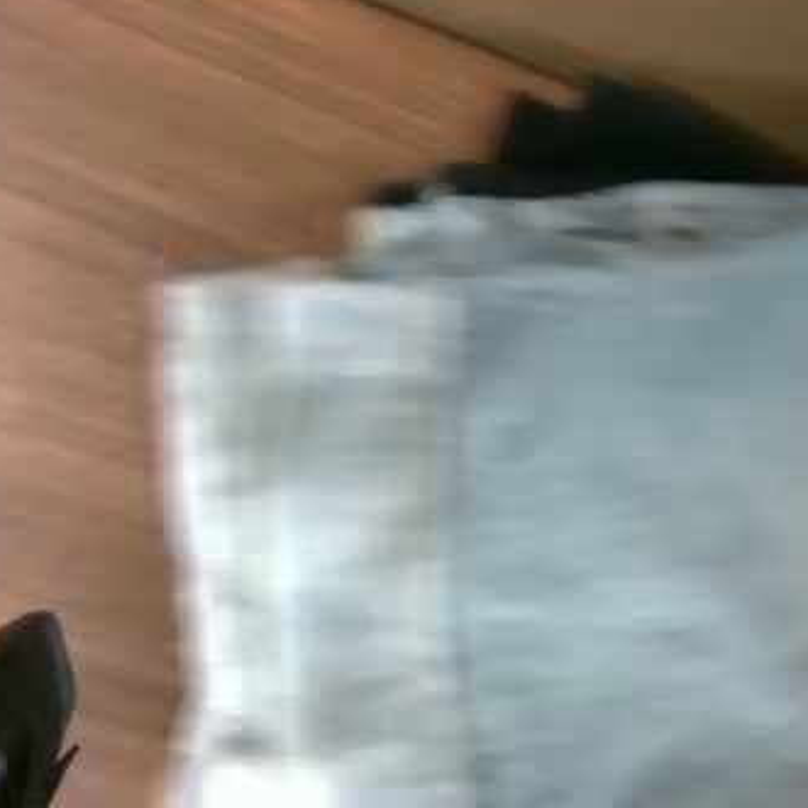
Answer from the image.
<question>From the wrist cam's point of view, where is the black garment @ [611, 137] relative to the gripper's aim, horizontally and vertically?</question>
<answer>In the wrist camera view, aligning the jaws with the black garment @ [611, 137] takes a move of 4.4 centimetres right and 3.3 centimetres up.</answer>
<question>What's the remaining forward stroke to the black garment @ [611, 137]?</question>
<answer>The remaining forward travel before the fingers are even with the black garment @ [611, 137] is 18.7 centimetres.</answer>
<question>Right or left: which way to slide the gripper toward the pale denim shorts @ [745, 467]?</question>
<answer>From the hand's current position, the pale denim shorts @ [745, 467] are to the right.</answer>
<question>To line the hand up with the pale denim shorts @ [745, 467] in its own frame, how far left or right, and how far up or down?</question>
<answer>To line the gripper up with the pale denim shorts @ [745, 467] in its own frame, it should move 7.2 centimetres right and 3.8 centimetres down.</answer>
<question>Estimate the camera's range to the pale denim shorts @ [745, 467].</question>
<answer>The pale denim shorts @ [745, 467] sit 20.6 centimetres from the camera.</answer>
